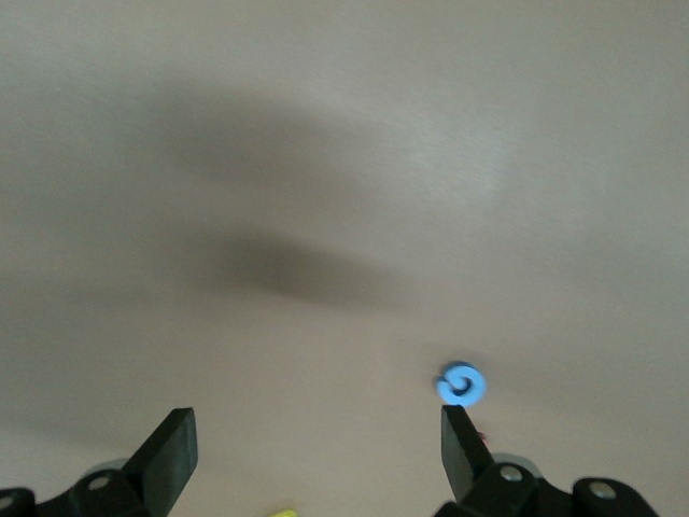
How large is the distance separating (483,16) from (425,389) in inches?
9.52

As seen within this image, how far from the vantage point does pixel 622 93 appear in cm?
24.9

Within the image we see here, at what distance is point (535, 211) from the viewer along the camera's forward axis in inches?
10.51

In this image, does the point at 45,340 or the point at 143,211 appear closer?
the point at 143,211

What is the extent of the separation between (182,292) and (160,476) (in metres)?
0.17

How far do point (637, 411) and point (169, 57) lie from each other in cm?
39.9

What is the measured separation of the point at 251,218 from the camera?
0.872ft

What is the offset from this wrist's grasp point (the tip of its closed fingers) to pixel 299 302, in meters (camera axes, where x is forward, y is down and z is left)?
(0.117, -0.032, 0.021)

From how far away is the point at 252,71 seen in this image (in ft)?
0.80

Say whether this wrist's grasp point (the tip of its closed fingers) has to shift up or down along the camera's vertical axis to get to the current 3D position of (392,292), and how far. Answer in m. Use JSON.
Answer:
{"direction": "up", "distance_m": 0.038}

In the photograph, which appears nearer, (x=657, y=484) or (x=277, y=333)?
(x=277, y=333)

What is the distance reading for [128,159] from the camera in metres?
0.26

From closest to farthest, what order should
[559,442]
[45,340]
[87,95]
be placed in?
[87,95], [45,340], [559,442]

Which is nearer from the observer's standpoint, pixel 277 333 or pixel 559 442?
pixel 277 333

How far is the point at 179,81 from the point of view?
0.801 feet

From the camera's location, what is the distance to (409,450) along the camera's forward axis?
313 millimetres

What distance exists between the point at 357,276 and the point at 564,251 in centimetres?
13.8

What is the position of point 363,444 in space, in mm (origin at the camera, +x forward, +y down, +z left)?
(311, 138, -12)

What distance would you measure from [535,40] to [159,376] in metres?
0.33

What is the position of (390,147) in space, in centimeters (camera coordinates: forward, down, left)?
(25.5, -6.9, -2.7)

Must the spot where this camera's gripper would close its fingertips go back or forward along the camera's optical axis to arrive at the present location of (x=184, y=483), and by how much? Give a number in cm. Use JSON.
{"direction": "back", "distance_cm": 2.5}

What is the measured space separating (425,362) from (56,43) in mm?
303

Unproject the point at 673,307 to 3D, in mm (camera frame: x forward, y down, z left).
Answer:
(285, 33, -226)

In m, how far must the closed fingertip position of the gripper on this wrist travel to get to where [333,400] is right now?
0.14

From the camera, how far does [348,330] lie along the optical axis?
0.940 feet

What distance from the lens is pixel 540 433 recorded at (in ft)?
1.02

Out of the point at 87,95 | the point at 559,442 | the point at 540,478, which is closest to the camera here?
the point at 540,478
